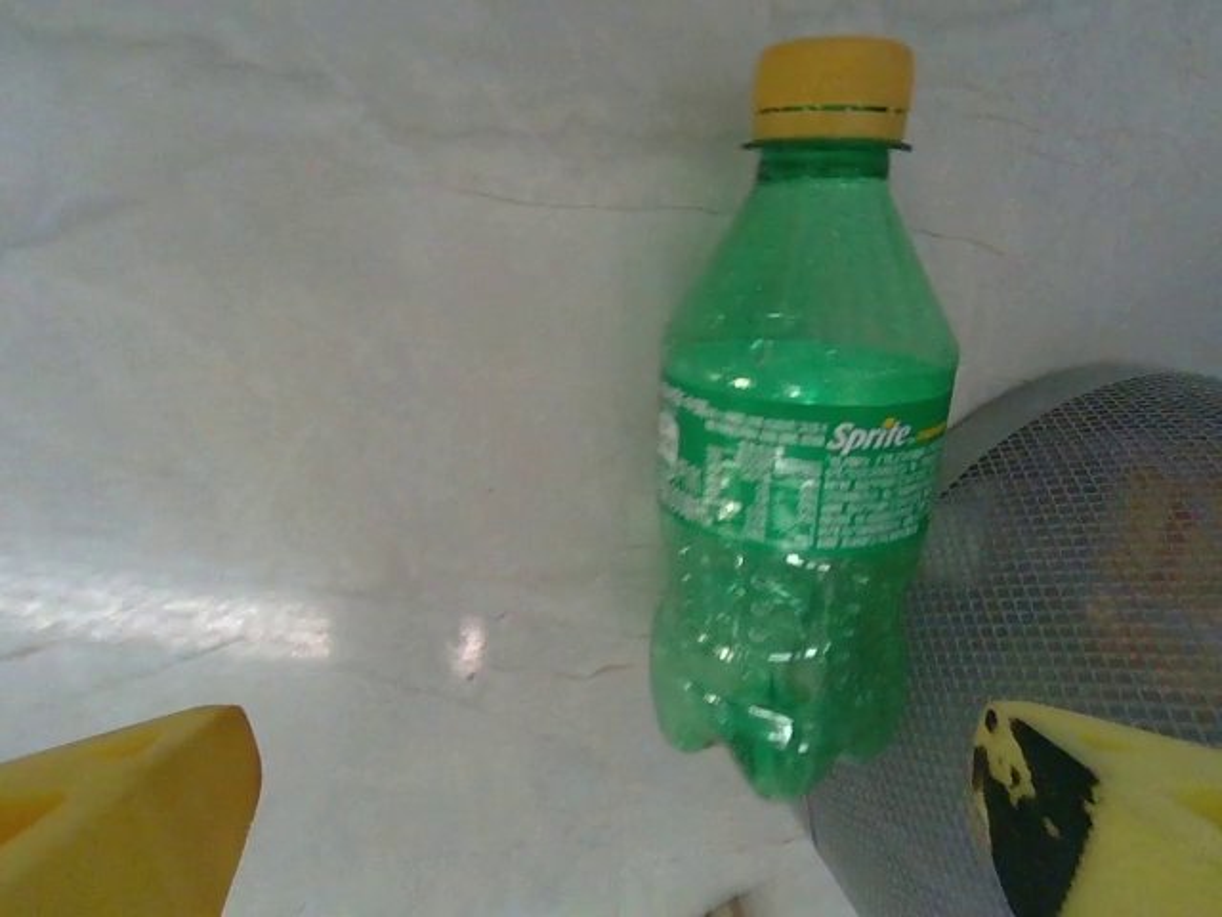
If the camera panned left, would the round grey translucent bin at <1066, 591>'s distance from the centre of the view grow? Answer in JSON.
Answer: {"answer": "yes"}
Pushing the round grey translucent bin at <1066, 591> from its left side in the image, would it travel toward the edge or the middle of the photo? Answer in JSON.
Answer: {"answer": "the edge"}
